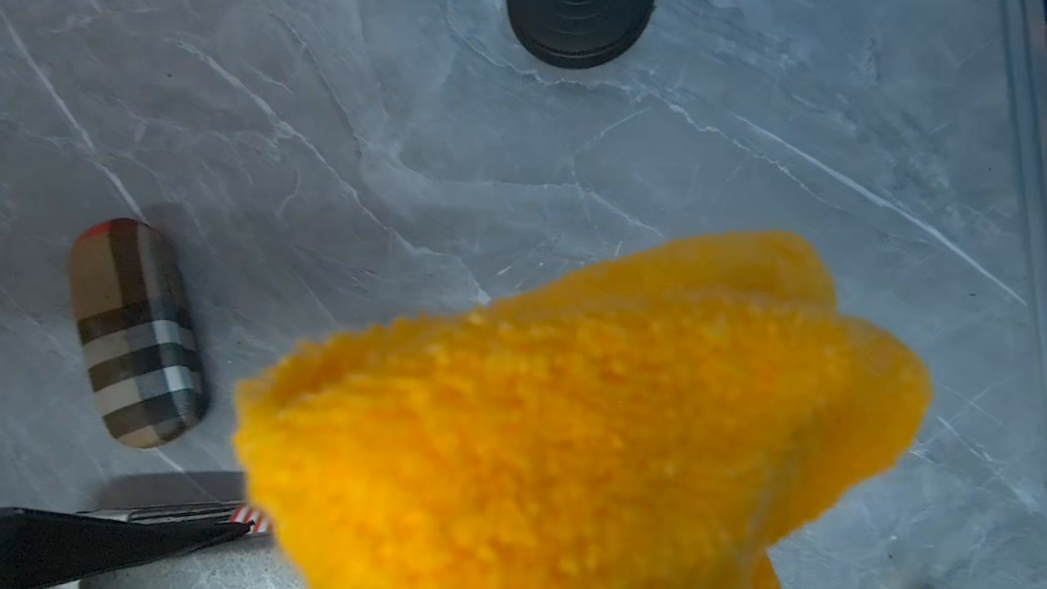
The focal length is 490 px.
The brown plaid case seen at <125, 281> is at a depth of 13.8 in.
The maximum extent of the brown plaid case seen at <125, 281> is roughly 6.2 in.
